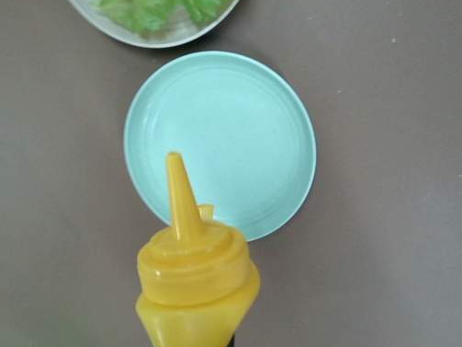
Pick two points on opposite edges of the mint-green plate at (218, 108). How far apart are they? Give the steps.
Physical size ≈ 19.5 cm
Edge pixels: (125, 122), (315, 163)
Apparent size = √((315 - 125)² + (163 - 122)²) = 194 px
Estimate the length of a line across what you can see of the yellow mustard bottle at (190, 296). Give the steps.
Physical size ≈ 3.6 cm
Edge pixels: (140, 281), (245, 312)
Apparent size = √((245 - 140)² + (312 - 281)²) = 109 px
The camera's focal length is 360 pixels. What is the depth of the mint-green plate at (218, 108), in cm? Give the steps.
Depth = focal length × physical size / apparent size = 360 × 19.5 / 194 = 36.2 cm
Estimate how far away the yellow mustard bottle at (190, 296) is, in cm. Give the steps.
Depth = focal length × physical size / apparent size = 360 × 3.6 / 109 = 11.9 cm
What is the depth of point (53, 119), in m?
0.401
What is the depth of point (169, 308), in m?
0.112
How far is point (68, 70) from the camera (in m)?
0.375
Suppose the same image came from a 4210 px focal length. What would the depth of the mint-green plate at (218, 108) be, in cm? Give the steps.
Depth = focal length × physical size / apparent size = 4210 × 19.5 / 194 = 423.2 cm
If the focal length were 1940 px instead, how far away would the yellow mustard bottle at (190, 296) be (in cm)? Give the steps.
Depth = focal length × physical size / apparent size = 1940 × 3.6 / 109 = 64.1 cm
